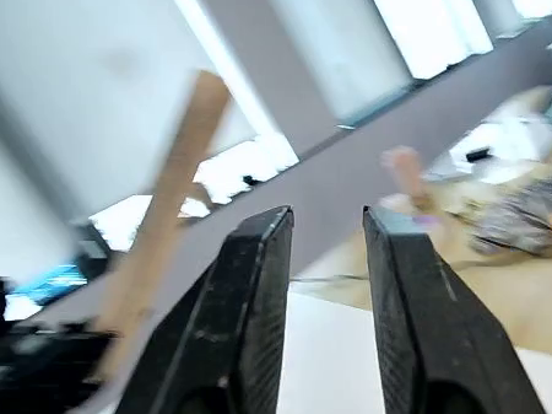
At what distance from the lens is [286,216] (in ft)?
0.297

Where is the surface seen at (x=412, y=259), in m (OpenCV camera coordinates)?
(0.025, 0.010, 0.066)

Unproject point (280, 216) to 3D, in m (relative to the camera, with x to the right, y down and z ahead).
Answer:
(0.001, 0.002, 0.088)

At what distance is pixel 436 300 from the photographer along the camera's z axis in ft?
0.196

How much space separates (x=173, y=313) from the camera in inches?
2.53

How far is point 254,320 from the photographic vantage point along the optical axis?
63 millimetres

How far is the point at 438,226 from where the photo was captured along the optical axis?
0.802 m

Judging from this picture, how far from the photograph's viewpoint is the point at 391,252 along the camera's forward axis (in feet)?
0.223

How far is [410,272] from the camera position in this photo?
0.064 metres

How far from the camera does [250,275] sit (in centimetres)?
6.7

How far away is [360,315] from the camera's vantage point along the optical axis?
65.1cm
